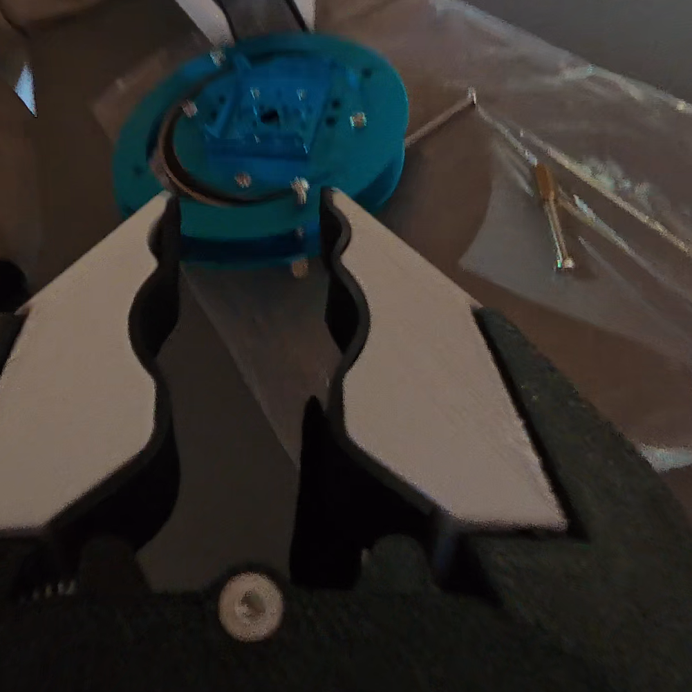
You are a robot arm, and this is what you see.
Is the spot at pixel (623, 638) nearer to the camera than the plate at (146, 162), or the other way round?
the spot at pixel (623, 638)
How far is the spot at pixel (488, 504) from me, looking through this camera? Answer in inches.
2.8 inches
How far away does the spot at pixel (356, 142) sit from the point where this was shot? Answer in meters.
0.199 meters
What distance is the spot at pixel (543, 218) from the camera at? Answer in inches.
7.7 inches
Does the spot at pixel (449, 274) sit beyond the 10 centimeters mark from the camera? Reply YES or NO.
YES
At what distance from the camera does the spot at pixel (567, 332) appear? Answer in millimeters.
178 millimeters
